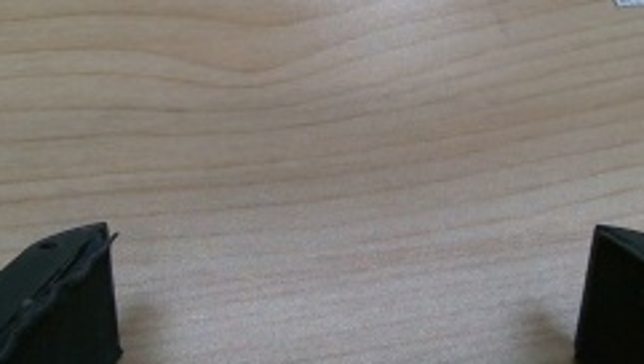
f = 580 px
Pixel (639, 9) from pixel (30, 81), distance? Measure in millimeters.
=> 147
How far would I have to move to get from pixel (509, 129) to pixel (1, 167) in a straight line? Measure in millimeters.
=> 108
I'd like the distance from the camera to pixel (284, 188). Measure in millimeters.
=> 118
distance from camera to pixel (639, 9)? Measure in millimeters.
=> 149
